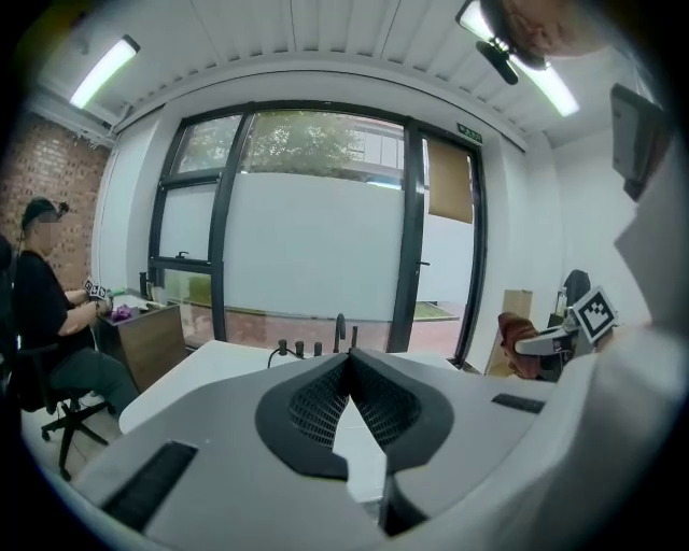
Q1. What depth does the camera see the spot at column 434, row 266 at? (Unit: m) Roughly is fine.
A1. 1.45m

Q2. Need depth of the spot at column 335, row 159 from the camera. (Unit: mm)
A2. 1231mm

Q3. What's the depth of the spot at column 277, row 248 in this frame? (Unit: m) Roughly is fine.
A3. 1.22m

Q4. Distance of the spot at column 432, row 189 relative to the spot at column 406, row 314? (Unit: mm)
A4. 1218mm

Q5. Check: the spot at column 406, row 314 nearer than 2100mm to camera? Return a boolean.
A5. true

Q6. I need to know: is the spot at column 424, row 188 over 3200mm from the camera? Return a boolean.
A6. false

